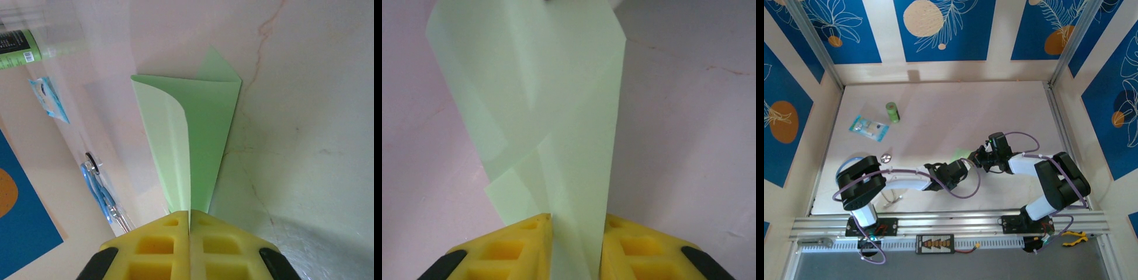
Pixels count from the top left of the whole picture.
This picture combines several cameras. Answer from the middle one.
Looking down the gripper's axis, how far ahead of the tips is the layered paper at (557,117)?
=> around 1.4 inches
